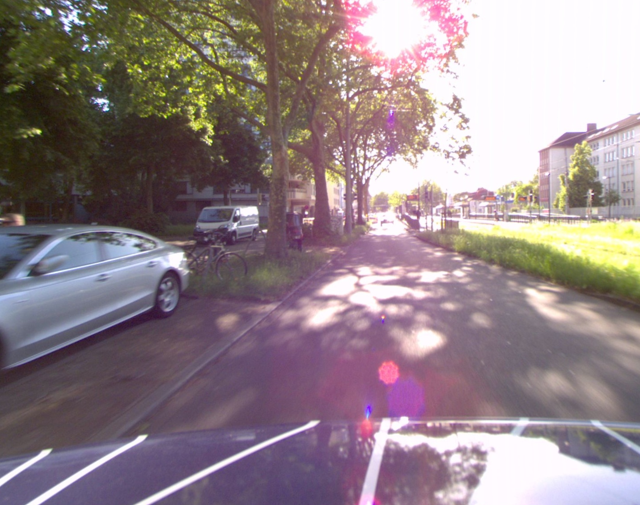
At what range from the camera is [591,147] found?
68567 millimetres

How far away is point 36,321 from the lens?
13.8ft

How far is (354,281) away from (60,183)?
120 feet

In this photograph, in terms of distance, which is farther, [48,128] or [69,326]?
[48,128]

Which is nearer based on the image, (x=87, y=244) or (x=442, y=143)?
(x=87, y=244)

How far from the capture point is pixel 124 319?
5349 millimetres

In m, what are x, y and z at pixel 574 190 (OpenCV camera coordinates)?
(48.69, -11.61, 69.34)

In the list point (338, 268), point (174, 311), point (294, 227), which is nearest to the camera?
point (174, 311)

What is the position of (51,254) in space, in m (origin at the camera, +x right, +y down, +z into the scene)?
(-2.63, -0.01, 4.69)

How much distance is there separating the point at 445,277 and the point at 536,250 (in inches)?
140

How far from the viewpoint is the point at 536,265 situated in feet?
30.7

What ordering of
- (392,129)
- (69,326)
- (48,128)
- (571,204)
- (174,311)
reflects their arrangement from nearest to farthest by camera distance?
(69,326)
(174,311)
(48,128)
(392,129)
(571,204)

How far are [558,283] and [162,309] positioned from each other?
23.6 feet

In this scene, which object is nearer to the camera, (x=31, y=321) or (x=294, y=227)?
(x=31, y=321)

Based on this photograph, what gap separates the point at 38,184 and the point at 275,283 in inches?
719

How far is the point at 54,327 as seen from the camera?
4421 mm

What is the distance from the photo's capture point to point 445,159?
23.1m

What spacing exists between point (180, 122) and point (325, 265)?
1817 centimetres

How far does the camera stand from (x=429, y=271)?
35.7 ft

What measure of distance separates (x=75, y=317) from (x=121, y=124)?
2525cm

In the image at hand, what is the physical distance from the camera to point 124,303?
537 centimetres

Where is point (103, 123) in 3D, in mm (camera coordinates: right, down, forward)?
(-12751, -8024, 26930)

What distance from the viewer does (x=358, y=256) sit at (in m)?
15.8
